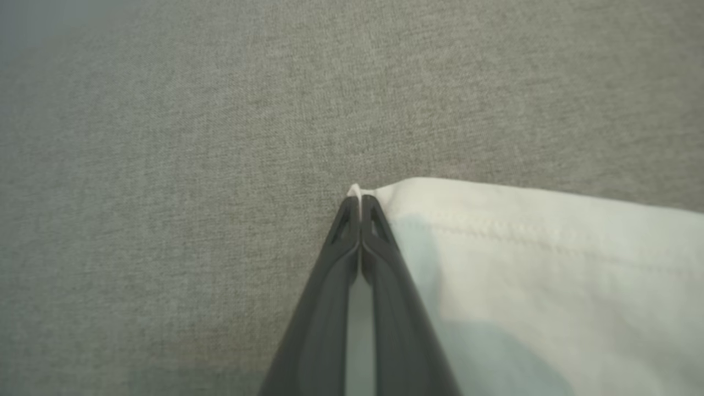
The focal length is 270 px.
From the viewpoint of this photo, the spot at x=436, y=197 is 9.0 cm away.
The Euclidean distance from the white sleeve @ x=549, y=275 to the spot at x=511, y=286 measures 1.2 cm.
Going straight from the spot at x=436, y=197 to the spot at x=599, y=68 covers 7.8 cm.
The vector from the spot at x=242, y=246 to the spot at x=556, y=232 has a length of 10.3 cm.
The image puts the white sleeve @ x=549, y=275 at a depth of 7.9 cm.
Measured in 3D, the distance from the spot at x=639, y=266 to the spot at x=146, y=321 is 16.3 cm.
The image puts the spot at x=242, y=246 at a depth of 9.5 cm.
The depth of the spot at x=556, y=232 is 8.1 cm.
